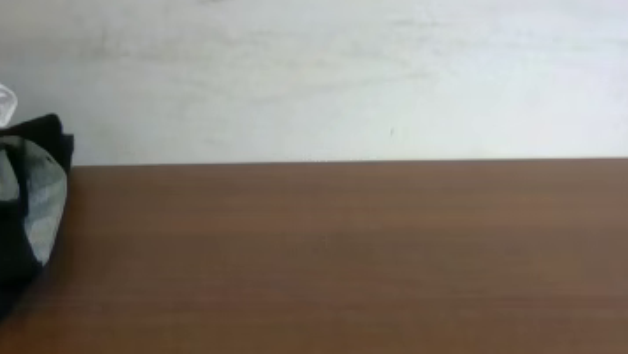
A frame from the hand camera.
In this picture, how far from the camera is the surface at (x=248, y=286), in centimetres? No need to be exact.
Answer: Close to 42 centimetres.
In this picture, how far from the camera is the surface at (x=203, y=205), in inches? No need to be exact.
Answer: About 21 inches from the camera.
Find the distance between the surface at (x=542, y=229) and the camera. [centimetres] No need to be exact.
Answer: About 51 centimetres from the camera.
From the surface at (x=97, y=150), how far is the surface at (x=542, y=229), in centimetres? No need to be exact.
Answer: 45 centimetres
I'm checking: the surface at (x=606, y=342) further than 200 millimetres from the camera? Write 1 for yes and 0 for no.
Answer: 1
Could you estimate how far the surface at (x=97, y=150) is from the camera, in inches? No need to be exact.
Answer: 24 inches or so.
